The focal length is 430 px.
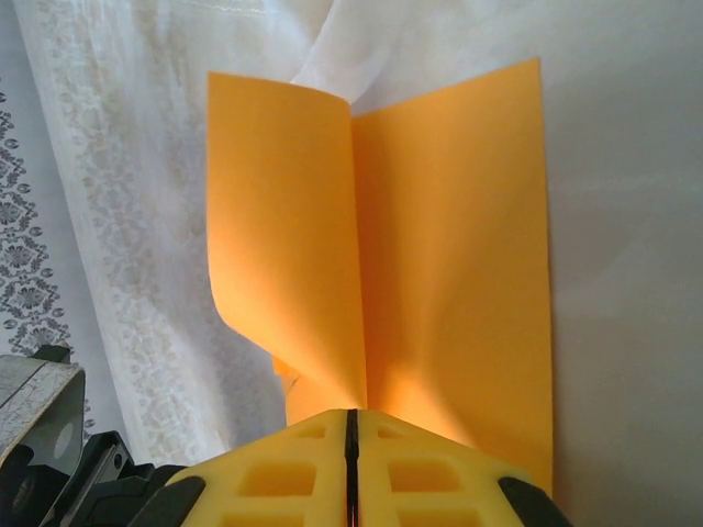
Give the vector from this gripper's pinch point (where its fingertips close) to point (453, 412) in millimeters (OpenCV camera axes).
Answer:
(22, -4, 1)

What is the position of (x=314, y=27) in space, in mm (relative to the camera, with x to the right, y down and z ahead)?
(-9, -57, 102)

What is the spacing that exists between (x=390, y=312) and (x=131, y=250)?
0.917 feet

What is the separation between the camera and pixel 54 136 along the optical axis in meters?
0.523

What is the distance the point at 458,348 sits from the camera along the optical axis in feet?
0.293

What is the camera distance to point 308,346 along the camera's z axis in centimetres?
9.1

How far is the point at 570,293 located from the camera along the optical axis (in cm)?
6.9

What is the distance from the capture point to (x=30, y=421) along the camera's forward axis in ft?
0.361

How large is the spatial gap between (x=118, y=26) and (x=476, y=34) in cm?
22.4

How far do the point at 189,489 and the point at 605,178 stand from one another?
74 millimetres

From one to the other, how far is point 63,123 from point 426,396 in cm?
50.3

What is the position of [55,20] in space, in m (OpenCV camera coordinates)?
(-0.239, -0.200, 0.345)

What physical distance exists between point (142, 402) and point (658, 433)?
48.9cm

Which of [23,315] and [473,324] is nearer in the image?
[473,324]

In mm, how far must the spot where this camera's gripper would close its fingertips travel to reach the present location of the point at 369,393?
24

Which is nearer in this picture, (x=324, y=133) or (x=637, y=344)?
(x=637, y=344)

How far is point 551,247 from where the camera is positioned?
0.227ft

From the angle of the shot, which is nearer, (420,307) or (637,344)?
(637,344)

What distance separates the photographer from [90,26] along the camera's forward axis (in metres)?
0.266

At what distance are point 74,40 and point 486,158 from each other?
35.7 cm

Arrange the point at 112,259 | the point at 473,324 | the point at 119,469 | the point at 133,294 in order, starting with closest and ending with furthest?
the point at 473,324
the point at 119,469
the point at 133,294
the point at 112,259

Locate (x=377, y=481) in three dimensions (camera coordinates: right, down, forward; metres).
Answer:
(0.004, 0.031, 0.063)

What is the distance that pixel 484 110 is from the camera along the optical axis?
73 mm

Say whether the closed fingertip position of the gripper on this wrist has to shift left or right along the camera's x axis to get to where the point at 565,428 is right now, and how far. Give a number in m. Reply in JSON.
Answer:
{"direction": "right", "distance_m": 0.037}

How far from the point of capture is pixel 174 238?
22.8cm

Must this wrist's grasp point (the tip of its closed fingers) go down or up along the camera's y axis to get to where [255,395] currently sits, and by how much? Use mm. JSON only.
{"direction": "down", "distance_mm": 20}

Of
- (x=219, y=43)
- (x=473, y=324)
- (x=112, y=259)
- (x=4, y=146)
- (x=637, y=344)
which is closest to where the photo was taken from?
(x=637, y=344)
